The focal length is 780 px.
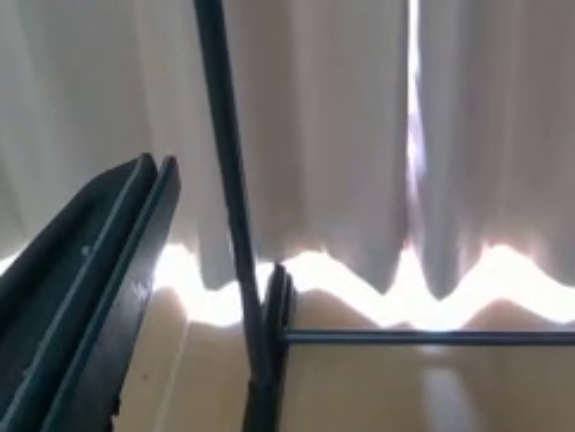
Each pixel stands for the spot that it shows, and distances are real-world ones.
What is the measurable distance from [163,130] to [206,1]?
1.201 ft

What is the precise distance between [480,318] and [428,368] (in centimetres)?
10.7

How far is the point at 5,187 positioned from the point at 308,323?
0.44m

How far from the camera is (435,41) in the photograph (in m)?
0.83

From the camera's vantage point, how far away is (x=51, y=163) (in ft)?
3.40

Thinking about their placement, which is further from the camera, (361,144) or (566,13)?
(361,144)

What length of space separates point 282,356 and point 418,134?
13.17 inches

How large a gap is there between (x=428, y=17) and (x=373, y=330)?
0.42 m

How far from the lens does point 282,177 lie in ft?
3.38

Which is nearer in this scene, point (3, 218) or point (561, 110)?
point (561, 110)

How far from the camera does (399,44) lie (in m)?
0.83

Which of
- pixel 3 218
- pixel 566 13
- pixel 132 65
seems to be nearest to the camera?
pixel 566 13

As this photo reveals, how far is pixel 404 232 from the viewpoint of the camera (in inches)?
39.91

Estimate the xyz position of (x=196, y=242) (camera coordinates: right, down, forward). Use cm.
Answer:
(-11.8, 3.4, 108.0)

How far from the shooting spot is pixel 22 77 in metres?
0.95

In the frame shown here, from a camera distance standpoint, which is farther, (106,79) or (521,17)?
(106,79)

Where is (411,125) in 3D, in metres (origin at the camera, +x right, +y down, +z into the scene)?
(0.146, -0.107, 0.911)

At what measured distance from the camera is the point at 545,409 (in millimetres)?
924

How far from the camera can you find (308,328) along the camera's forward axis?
1067 millimetres

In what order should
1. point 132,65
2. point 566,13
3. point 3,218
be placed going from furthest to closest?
point 3,218 > point 132,65 > point 566,13

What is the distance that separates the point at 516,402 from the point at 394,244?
0.829ft

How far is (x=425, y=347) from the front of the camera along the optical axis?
3.337 ft

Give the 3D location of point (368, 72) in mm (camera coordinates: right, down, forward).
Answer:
(92, -161, 872)
